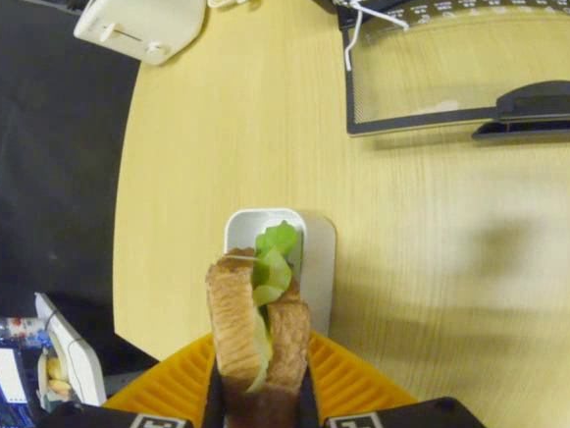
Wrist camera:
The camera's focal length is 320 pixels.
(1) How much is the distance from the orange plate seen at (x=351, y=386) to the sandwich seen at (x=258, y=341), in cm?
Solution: Approximately 3.8 cm.
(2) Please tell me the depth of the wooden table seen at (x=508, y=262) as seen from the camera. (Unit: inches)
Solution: Approximately 6.2 in.
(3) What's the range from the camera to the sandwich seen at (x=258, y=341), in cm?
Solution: Approximately 10.4 cm.
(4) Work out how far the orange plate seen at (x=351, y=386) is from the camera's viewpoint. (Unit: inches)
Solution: Approximately 3.6 in.
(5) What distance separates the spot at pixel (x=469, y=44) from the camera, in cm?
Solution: Approximately 17.5 cm.
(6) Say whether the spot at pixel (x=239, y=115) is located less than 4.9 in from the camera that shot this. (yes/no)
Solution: No.
